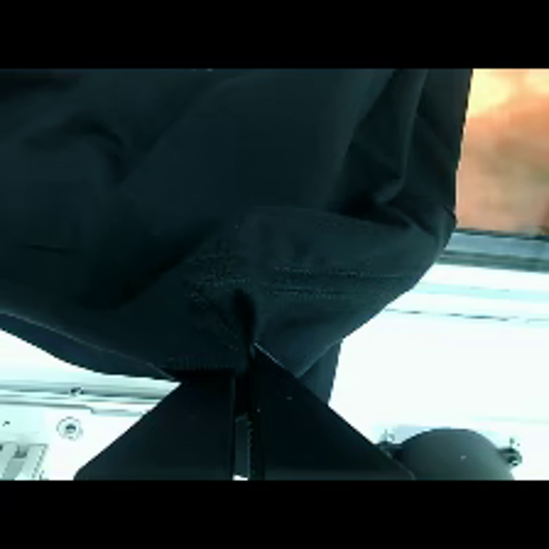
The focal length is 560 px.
Report the depth value at pixel (x=79, y=444). Tell me briefly.
That's 45.5 cm.

What's the length of the vector from pixel (x=79, y=444) to pixel (x=525, y=275)? Tell me briefly.
Around 36.1 cm.

How far from the camera would you say pixel (x=545, y=415) is? Tell me briefly.
Maybe 45.1 cm.

Camera-to-pixel (x=138, y=412) range? Tell me briefly.
Looks like 44.2 cm.

What is the depth value of pixel (x=525, y=275)? Tell me briefly.
39.5 cm from the camera.

